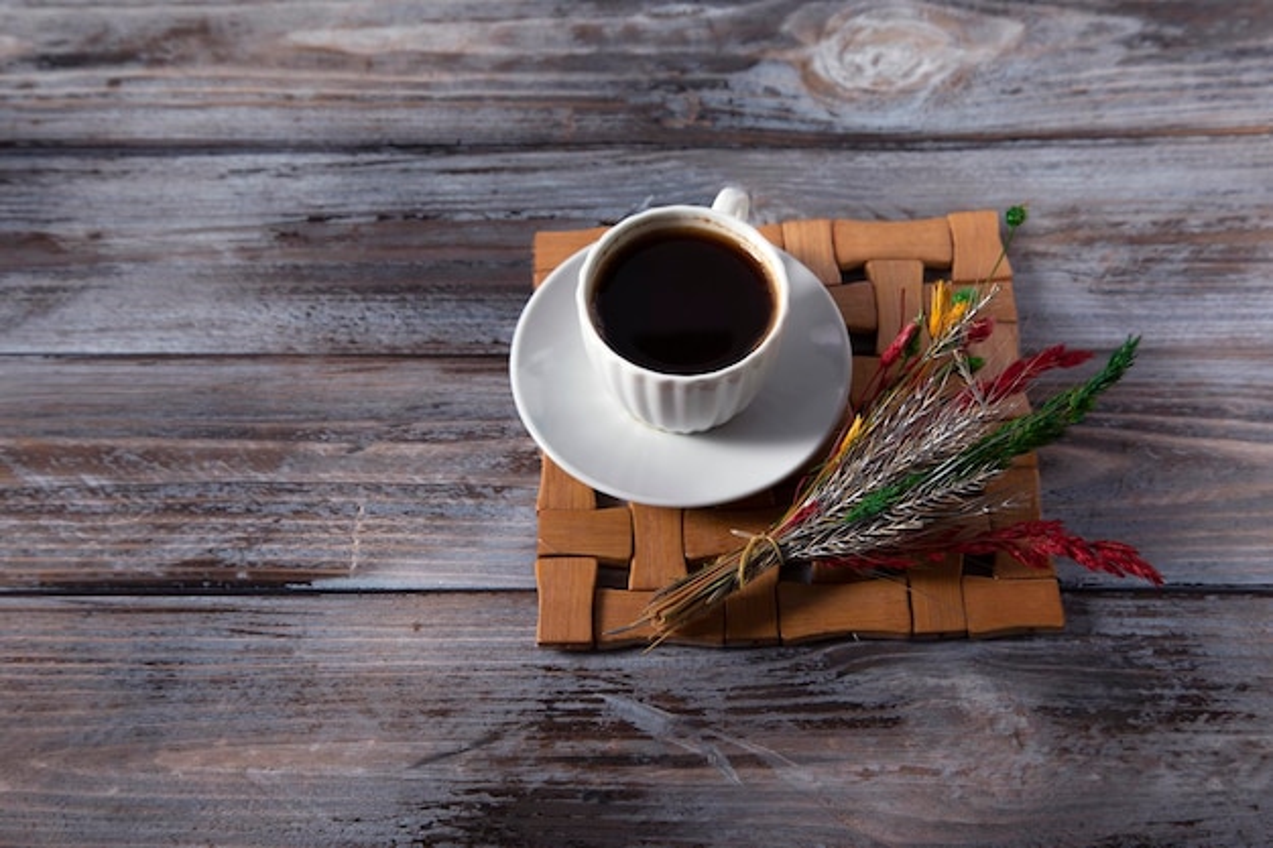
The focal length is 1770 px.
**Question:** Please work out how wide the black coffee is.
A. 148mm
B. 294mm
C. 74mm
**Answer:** C.

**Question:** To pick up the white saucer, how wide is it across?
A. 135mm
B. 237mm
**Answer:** A.

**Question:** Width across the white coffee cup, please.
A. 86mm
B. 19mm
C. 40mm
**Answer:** A.

